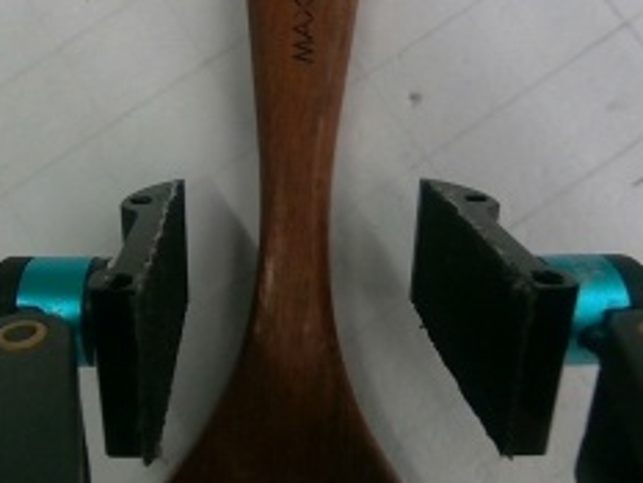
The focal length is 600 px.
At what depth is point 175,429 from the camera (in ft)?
0.352

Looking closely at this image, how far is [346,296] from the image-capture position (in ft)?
0.367

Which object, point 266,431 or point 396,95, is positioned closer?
point 266,431

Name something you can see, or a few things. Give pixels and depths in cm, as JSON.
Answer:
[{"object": "spoon", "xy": [296, 125], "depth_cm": 9.2}]

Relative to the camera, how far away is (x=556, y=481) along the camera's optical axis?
11.2 cm

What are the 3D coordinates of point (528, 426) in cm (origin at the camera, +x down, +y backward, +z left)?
(2.1, -7.5, -2.4)

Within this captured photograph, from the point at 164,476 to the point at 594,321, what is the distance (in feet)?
0.242

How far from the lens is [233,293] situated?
0.110 metres

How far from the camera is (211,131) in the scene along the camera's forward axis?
113 mm

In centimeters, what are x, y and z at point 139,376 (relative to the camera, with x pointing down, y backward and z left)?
(1.5, -6.7, 2.1)

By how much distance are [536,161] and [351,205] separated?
0.116ft

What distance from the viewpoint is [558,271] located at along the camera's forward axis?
0.234 ft

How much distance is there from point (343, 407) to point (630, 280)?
40mm

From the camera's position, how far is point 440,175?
0.116 metres

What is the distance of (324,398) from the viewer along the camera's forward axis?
88mm

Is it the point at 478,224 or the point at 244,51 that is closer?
the point at 478,224

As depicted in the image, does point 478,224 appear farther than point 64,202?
No

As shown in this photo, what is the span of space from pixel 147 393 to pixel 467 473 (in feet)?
0.214
